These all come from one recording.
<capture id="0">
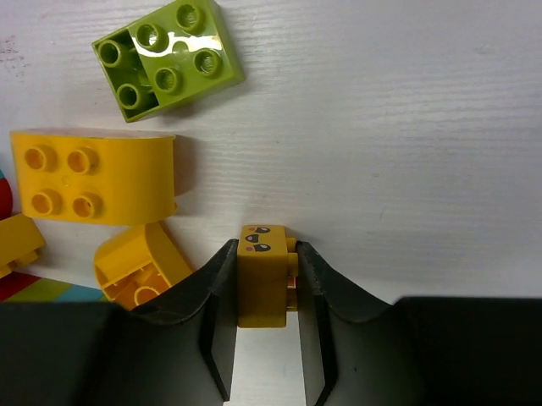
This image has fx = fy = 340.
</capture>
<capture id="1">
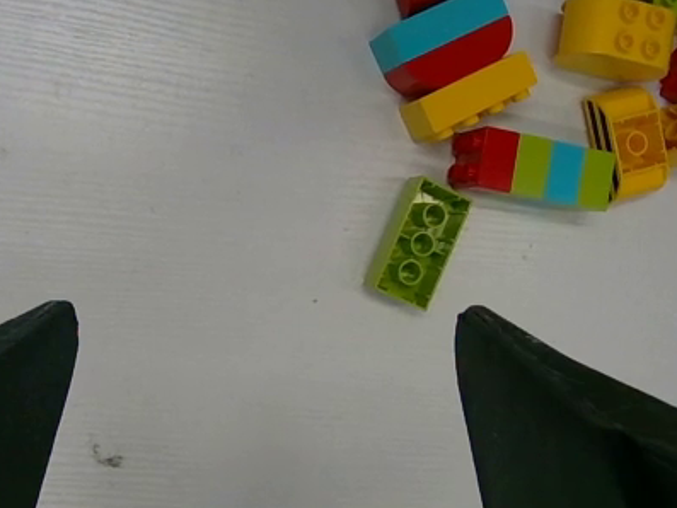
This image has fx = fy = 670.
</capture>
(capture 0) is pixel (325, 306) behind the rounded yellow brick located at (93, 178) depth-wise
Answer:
no
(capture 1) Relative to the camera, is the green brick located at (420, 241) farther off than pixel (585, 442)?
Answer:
yes
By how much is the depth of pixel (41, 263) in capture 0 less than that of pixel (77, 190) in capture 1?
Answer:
14.4 centimetres
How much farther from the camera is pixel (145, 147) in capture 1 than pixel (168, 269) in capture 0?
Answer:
18.3 centimetres
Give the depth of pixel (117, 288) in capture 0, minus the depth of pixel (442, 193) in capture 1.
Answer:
-20.4 centimetres
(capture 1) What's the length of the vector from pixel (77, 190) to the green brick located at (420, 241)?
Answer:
17.7 centimetres
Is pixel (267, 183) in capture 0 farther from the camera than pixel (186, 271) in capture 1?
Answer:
no
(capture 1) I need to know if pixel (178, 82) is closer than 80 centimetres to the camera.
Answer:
yes
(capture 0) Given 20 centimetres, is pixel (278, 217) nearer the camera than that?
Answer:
yes
